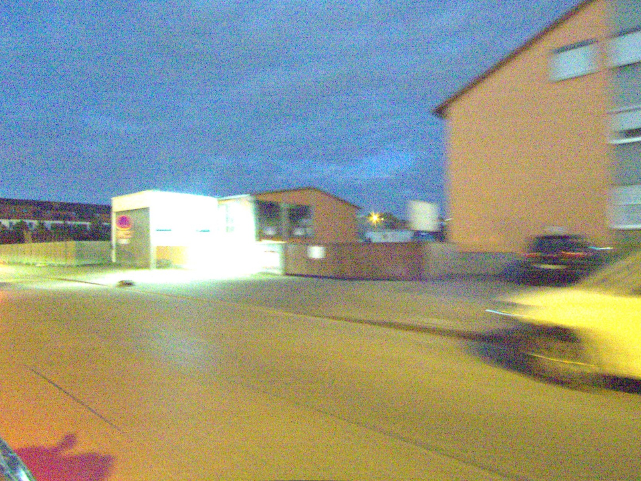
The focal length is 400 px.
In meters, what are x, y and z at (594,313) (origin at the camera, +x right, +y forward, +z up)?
(2.91, 4.36, -0.75)

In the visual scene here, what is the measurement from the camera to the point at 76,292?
13.6 meters

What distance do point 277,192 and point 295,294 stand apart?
12231 mm

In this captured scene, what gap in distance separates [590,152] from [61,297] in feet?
63.2

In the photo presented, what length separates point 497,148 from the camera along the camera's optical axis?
1769cm

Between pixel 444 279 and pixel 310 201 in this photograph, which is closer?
pixel 444 279

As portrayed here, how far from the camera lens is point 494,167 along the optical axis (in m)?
17.8

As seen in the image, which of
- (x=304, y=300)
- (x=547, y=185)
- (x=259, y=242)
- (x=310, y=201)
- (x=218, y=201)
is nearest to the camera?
(x=304, y=300)

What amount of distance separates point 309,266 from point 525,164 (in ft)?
33.8

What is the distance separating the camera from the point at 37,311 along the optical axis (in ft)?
30.4

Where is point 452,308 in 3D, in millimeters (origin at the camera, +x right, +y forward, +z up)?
(2958, 9053, -1464)

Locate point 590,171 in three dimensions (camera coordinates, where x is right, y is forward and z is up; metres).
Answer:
(10.26, 15.58, 2.55)

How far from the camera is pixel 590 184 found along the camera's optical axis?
1557cm

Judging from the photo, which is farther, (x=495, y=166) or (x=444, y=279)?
(x=495, y=166)

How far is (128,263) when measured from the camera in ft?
104

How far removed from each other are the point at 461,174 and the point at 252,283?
1080 cm

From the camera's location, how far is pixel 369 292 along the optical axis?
38.7 ft

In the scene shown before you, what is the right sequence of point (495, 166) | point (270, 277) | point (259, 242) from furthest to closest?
point (259, 242)
point (270, 277)
point (495, 166)

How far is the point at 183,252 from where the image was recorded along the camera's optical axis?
87.5ft

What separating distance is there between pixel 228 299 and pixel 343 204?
703 inches

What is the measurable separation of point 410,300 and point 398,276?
20.6ft

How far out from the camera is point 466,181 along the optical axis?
1853 centimetres

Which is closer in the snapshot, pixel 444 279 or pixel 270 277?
pixel 444 279
